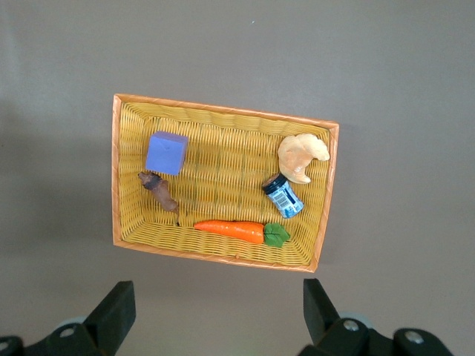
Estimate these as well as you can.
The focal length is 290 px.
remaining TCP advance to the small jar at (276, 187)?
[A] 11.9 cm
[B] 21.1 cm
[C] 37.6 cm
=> [C]
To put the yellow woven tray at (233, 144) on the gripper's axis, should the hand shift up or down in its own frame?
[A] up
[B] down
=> [A]
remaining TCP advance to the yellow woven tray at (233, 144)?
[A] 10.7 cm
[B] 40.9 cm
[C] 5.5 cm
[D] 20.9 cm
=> [B]
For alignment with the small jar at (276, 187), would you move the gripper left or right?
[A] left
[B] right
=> [B]
